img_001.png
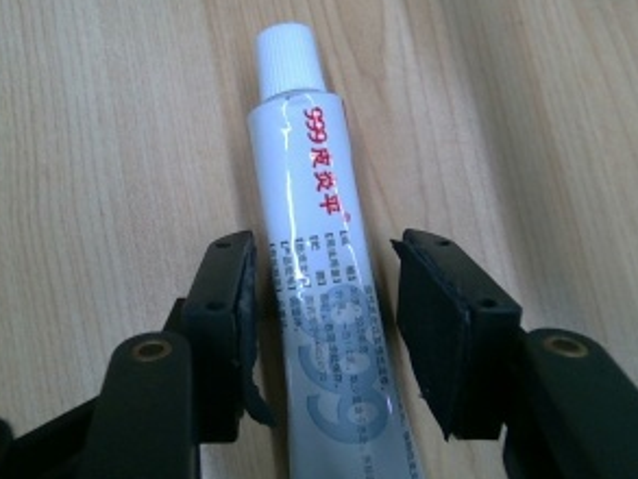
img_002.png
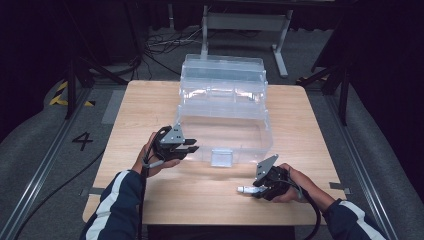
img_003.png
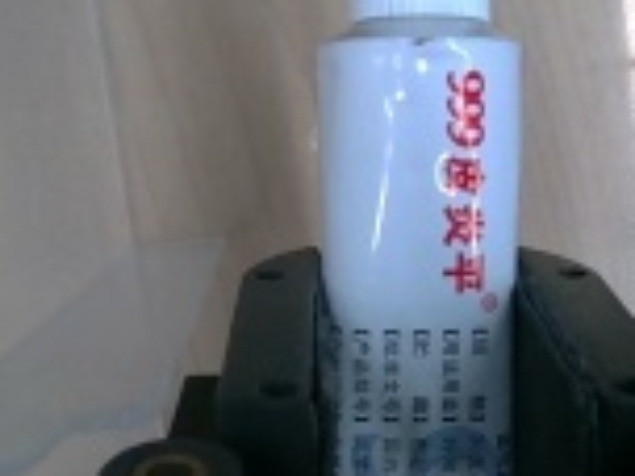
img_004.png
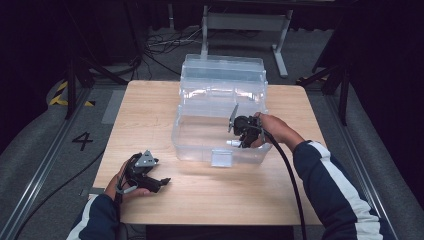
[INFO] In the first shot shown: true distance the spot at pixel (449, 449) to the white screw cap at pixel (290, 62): 4 inches
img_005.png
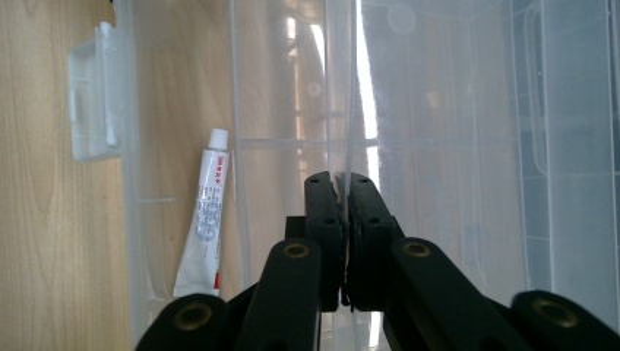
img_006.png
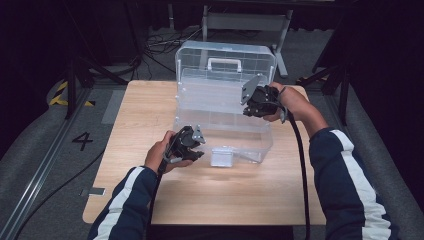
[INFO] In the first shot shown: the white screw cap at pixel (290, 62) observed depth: 4 inches
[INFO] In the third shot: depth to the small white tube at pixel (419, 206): 4 inches
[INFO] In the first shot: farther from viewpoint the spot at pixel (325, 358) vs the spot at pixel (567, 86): The spot at pixel (567, 86)
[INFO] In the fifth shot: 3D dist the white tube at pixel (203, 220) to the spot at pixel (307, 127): 5 inches
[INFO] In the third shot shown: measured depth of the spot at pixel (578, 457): 3 inches
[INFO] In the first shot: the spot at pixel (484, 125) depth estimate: 5 inches
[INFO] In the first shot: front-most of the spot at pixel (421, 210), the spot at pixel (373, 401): The spot at pixel (373, 401)
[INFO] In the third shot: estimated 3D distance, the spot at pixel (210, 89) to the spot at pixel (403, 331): 3 inches
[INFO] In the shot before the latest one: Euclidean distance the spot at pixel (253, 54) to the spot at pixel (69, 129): 6 inches
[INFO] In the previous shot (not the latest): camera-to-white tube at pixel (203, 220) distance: 10 inches
